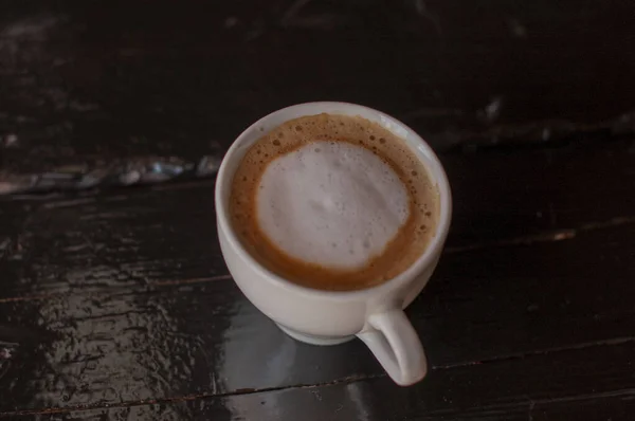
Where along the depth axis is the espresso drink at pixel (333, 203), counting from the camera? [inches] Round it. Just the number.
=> 17
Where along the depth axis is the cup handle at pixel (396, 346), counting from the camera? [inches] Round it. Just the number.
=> 16
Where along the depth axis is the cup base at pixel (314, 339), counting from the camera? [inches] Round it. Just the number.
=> 19
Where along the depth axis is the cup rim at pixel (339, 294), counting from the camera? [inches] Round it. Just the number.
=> 16
